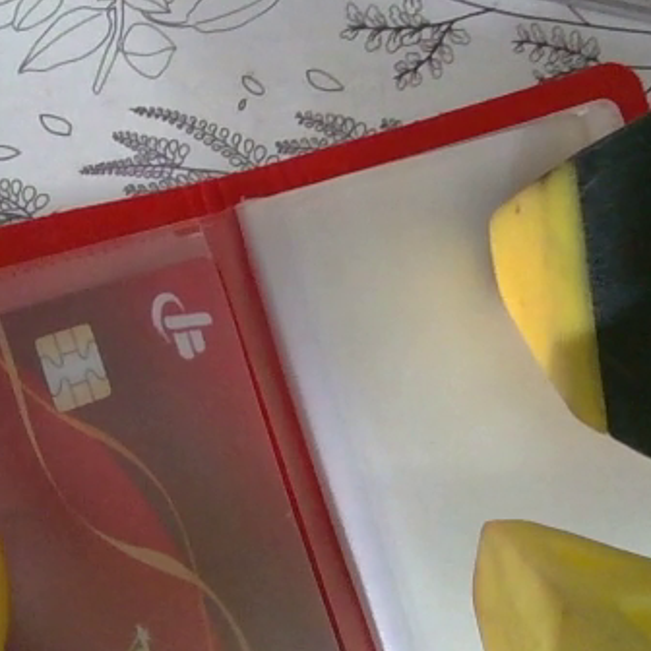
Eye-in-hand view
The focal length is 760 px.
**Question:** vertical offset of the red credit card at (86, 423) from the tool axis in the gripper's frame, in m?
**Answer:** 0.009 m up.

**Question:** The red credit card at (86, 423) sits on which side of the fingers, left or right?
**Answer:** Left.

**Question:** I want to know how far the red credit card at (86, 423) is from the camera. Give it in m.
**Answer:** 0.106 m.

